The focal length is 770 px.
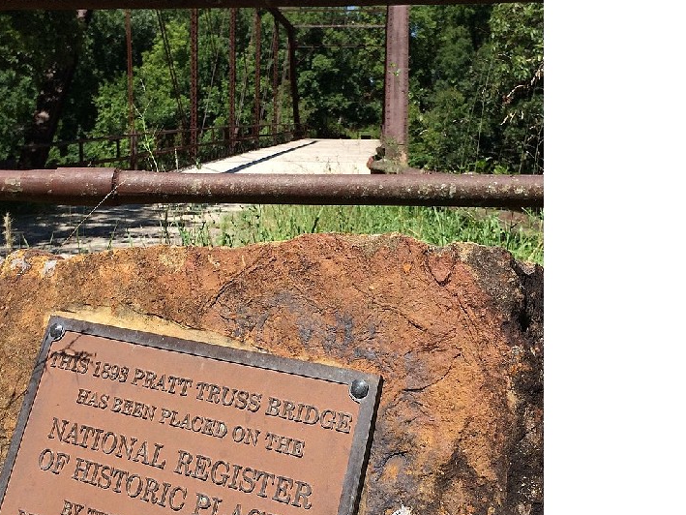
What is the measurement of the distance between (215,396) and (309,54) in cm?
3178

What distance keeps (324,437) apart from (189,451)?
1.10 ft

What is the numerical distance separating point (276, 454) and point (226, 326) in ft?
1.18

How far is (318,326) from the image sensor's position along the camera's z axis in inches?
74.4

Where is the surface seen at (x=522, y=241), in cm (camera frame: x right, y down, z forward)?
(83, -8, 367)

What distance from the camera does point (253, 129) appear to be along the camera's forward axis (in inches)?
629

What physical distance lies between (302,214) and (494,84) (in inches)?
40.8

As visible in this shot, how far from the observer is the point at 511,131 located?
4.58m

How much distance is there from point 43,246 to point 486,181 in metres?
1.55

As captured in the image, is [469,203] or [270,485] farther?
[469,203]

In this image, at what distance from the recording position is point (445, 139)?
17.9 ft

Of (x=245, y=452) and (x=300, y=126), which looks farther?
(x=300, y=126)

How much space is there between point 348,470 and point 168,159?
7.90 m

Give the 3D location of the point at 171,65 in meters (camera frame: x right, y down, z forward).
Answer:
(-2.30, -2.59, 10.12)

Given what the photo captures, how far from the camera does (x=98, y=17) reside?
24869 mm

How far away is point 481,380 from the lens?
1.79 meters

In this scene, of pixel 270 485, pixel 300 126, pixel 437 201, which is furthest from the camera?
pixel 300 126

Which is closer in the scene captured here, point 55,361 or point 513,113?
point 55,361

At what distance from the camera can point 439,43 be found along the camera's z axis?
109 ft

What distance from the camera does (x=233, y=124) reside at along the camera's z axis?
13152 millimetres

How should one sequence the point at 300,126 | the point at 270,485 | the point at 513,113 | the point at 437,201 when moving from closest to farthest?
the point at 270,485 < the point at 437,201 < the point at 513,113 < the point at 300,126

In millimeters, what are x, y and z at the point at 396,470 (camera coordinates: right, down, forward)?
(118, 478, 1761)

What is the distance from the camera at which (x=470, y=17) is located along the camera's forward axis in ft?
111
